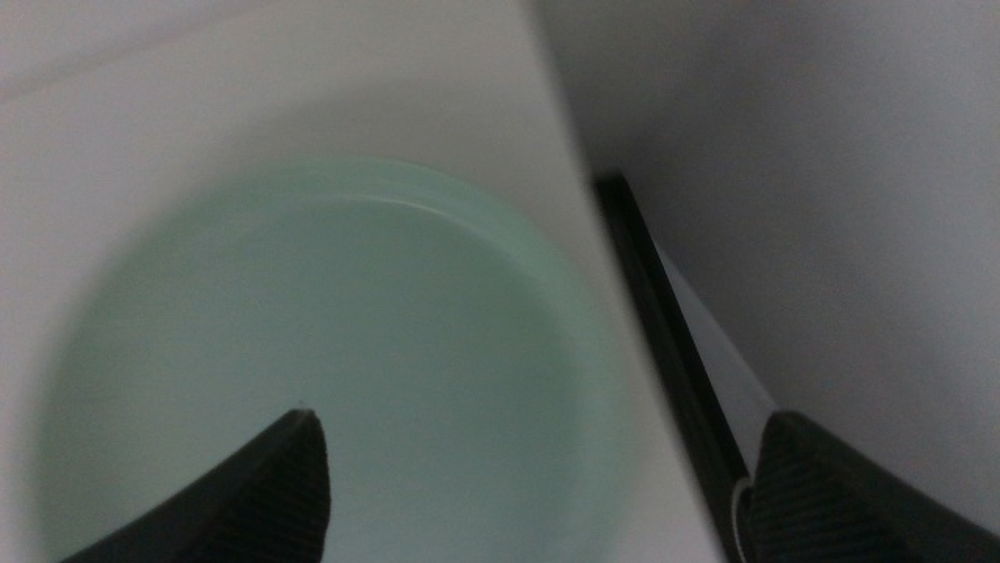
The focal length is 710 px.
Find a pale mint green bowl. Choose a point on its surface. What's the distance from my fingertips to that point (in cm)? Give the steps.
Where the fingertips would meet: pixel (539, 468), depth: about 11.9 cm
Pale mint green bowl: pixel (346, 290), depth: about 24.1 cm
Forward = object depth - fingertip depth = 24.1 - 11.9 = 12.2 cm
Right of the fingertips: about -5.9 cm
Down from the fingertips: about -2.8 cm
Total distance = sqrt(forward^2 + right^2 + down^2) = sqrt(12.2^2 + (-5.9)^2 + (-2.8)^2) = 13.8 cm
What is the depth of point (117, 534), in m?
0.08
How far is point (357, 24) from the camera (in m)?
0.25
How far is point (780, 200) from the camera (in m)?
0.49
